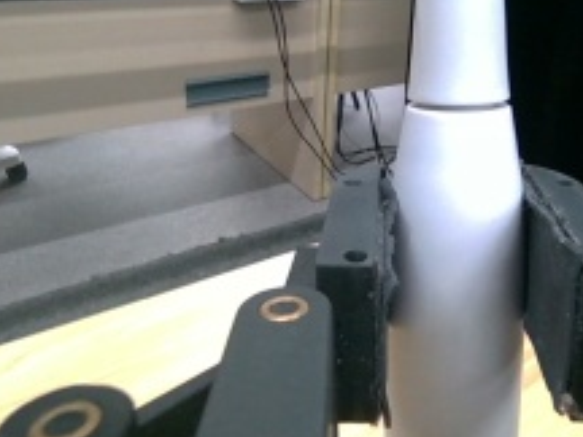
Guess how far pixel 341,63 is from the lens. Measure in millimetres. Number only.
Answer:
1511
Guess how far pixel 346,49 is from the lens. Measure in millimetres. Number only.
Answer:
1499
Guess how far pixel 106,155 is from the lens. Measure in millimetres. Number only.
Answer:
1864
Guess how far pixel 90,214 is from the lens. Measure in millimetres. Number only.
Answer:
1578
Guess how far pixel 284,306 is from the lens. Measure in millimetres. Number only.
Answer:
73
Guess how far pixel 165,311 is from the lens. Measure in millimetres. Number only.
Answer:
414
